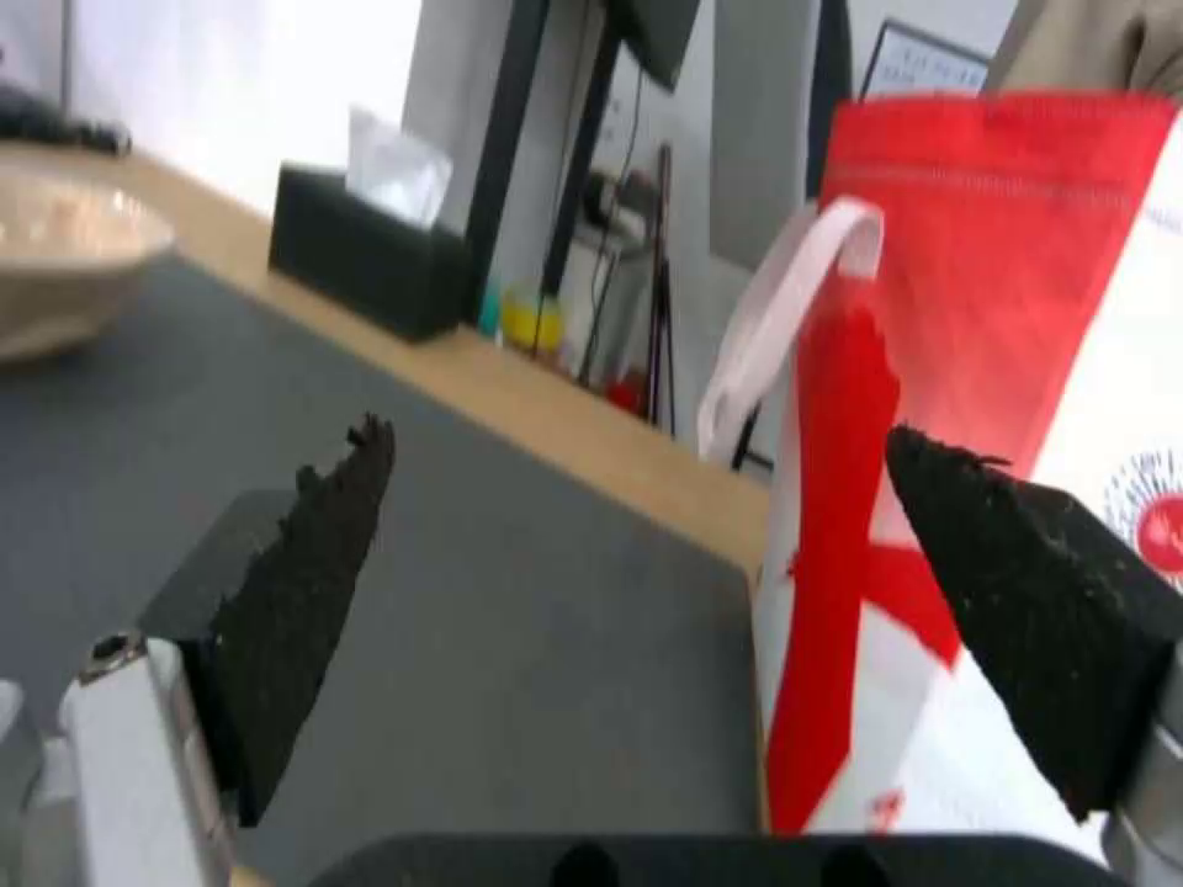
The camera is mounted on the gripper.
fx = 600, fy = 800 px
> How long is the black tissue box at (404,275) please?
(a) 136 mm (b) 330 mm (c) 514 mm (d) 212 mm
b
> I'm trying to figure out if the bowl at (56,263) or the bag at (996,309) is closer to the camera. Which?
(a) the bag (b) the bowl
a
